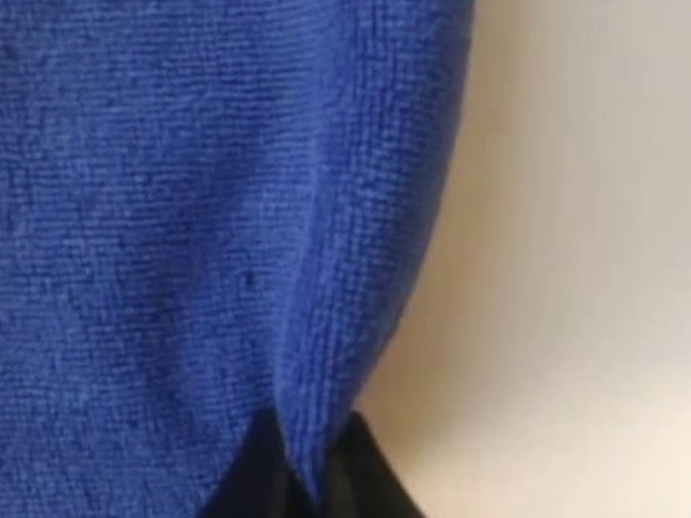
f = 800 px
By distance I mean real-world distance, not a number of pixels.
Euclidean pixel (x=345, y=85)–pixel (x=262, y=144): 0.7 in
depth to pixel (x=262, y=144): 4.8 in
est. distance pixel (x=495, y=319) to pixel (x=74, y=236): 2.7 in
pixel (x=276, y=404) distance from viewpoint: 4.6 in
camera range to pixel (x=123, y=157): 4.7 in
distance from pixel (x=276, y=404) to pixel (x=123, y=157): 1.7 in
